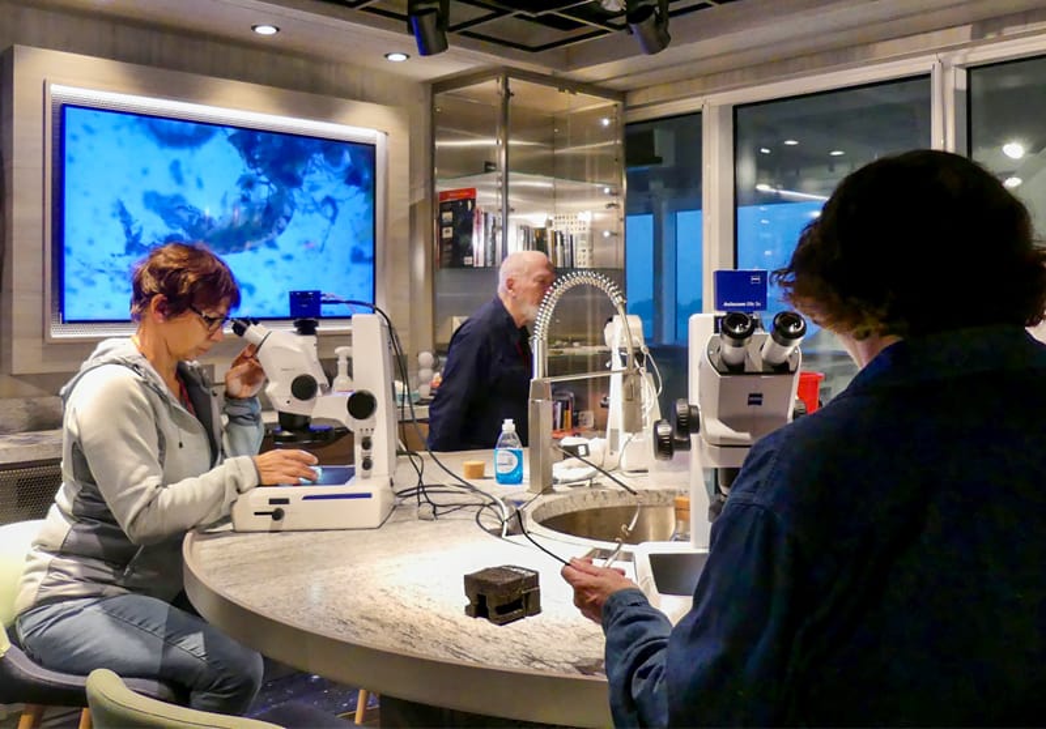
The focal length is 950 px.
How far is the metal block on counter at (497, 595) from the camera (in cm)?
146.4
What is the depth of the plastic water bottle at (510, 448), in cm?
255.1
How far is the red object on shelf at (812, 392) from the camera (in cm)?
209.0
